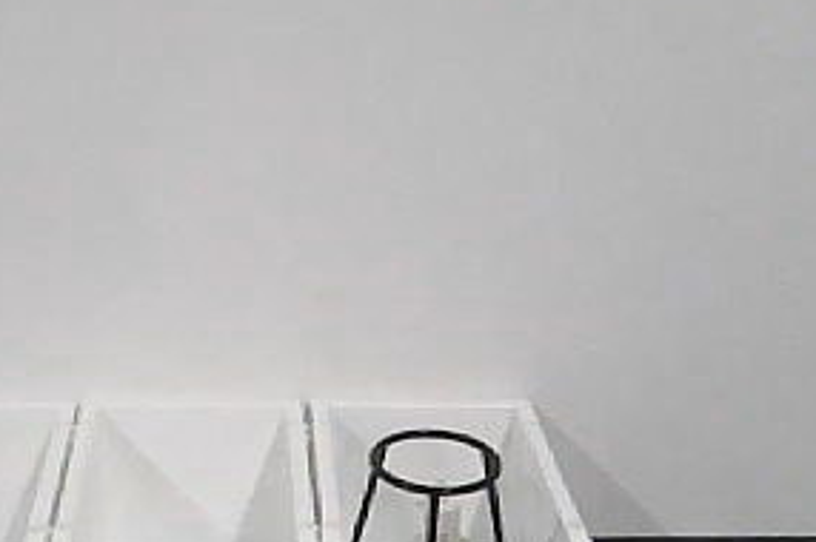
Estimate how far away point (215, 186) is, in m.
0.918
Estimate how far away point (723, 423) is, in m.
0.992
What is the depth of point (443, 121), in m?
0.899
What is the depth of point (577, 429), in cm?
98.7
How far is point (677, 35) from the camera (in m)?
0.885
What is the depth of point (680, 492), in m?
1.010
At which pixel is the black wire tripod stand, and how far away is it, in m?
(380, 474), 0.981 m
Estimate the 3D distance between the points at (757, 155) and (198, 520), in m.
0.451
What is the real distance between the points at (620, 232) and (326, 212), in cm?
19.5
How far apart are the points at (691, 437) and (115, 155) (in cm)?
44.8
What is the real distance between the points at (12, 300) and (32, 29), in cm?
18.0
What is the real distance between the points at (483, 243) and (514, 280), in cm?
3.4
